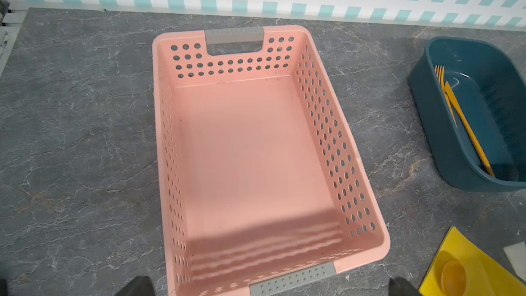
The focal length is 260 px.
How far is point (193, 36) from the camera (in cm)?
33.0
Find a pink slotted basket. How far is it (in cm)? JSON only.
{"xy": [272, 220], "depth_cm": 32.6}
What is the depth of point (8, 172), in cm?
31.0
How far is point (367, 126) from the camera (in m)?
0.41
